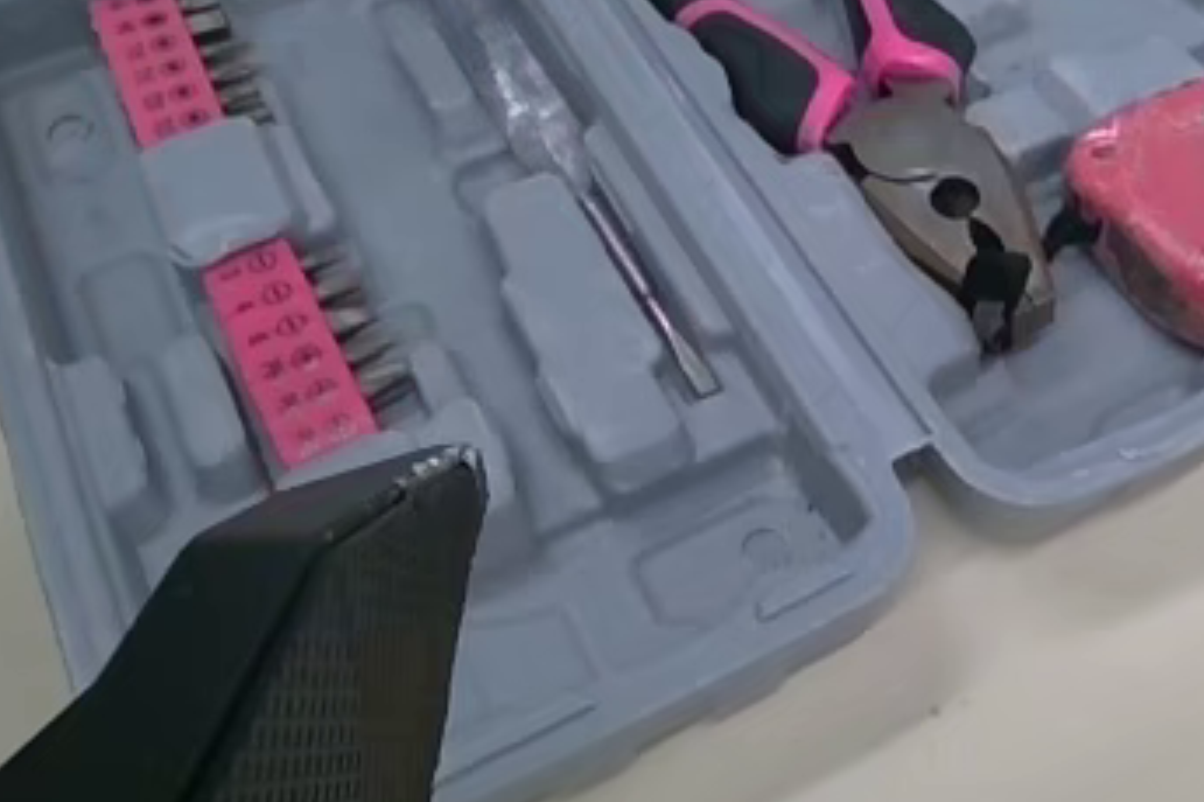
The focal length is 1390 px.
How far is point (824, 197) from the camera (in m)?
0.253
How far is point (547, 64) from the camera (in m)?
0.276
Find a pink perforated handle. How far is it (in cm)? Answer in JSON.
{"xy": [299, 383], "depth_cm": 22.6}
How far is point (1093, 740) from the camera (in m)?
0.211
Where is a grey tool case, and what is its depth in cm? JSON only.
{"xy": [680, 544], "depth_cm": 21.8}
